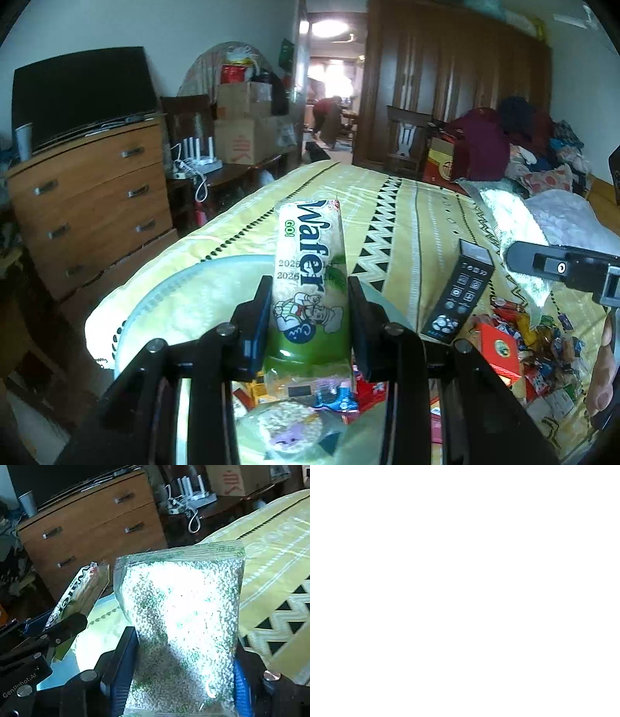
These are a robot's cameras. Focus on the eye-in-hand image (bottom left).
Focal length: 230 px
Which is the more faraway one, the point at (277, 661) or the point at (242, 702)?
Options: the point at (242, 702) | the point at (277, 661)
the point at (277, 661)
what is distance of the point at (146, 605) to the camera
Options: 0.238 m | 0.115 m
0.115 m
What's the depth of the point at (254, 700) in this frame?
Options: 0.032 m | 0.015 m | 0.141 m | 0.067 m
0.067 m
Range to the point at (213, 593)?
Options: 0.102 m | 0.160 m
0.102 m
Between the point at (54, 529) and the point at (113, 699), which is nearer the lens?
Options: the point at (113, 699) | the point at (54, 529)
the point at (113, 699)
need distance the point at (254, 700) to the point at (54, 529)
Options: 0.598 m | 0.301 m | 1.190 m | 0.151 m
1.190 m
